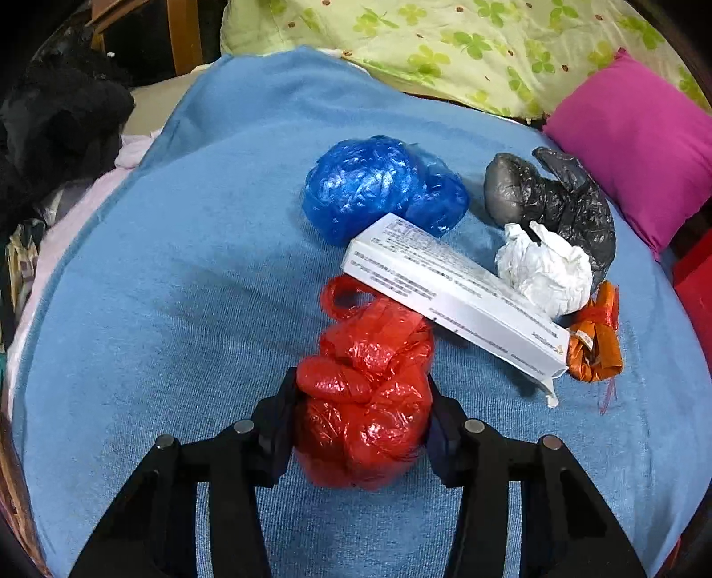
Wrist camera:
Operator: For my depth test, please say which of the spot at <390, 125> and the spot at <418, 501> is the farther object.
Robot: The spot at <390, 125>
Operator: What's the depth to the spot at <448, 515>?
Robot: 9.0 centimetres
Operator: Measure the straight-line distance from the spot at <384, 478> to the spot at <418, 501>.
Robot: 3.4 centimetres
Operator: Can you see whether the spot at <281, 138> or the spot at <384, 478> is farther from the camera?
Robot: The spot at <281, 138>
Operator: Could you estimate how far the spot at <268, 463> is from the camera?
Robot: 6.3 centimetres
